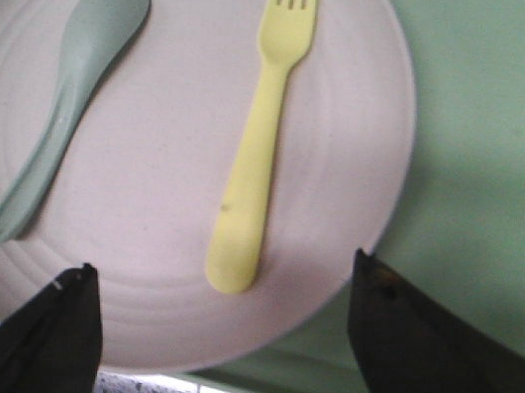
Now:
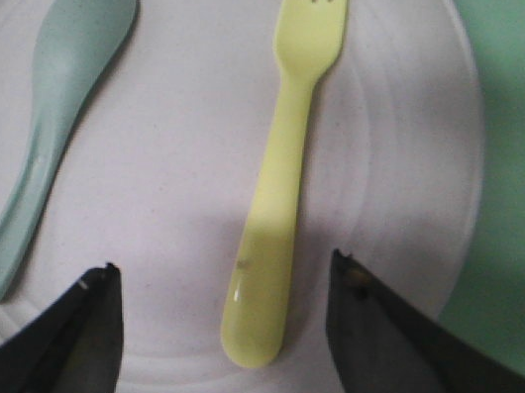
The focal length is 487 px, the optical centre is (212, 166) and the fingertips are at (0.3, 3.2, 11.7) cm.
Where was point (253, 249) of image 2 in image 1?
[234, 195]
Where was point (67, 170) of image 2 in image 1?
[83, 131]
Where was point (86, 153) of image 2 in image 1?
[100, 119]
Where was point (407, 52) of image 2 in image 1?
[361, 50]
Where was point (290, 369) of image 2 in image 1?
[261, 295]
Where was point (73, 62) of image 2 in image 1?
[95, 44]
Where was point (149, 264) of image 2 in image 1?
[147, 211]
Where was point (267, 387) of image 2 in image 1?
[242, 309]
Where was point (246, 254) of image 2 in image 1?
[228, 200]
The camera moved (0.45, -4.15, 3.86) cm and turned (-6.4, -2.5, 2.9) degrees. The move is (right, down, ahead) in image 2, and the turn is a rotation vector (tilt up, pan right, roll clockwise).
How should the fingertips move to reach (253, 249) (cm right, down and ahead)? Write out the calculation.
Match in image 1: (234, 195)
Lens distortion: small
Corrected for the turn = (234, 195) rotated by (6.4, 2.5, -2.9) degrees = (255, 139)
Parallax in y = 139 - 249 = -110 px
Pixels from centre = 139 - 166 = -27 px
Depth = (focal length · move down - pixels from centre · move ahead) / parallax = (487 · (-4.15) - (-27) · 3.86) / (-110) = (-2021.05 - (-104.22)) / (-110) = -1916.83 / (-110) = 17.4 cm
Right of the camera = (x - centre x) · depth / focal length = (253 - 212) · 17.4 / 487 = 1.5 cm
Down from the camera = (y - centre y) · depth / focal length = (249 - 166) · 17.4 / 487 = 3.0 cm
From the fingertips = (right, down, depth) - fingertips = (1.5, 3.0, 17.4) - (0.3, 3.2, 11.7) = (1.2, -0.2, 5.7) cm
Between the fingers? no
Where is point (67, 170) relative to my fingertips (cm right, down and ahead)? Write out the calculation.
Match in image 1: (83, 131)
Lens distortion: small
Corrected for the turn = (83, 131) rotated by (6.4, 2.5, -2.9) degrees = (101, 82)
Parallax in y = 82 - 170 = -88 px
Pixels from centre = 82 - 166 = -84 px
Depth = (focal length · move down - pixels from centre · move ahead) / parallax = (487 · (-4.15) - (-84) · 3.86) / (-88) = (-2021.05 - (-324.24)) / (-88) = -1696.81 / (-88) = 19.3 cm
Right of the camera = (x - centre x) · depth / focal length = (67 - 212) · 19.3 / 487 = -5.7 cm
Down from the camera = (y - centre y) · depth / focal length = (170 - 166) · 19.3 / 487 = 0.2 cm
From the fingertips = (right, down, depth) - fingertips = (-5.7, 0.2, 19.3) - (0.3, 3.2, 11.7) = (-6.0, -3.0, 7.6) cm
Between the fingers? no
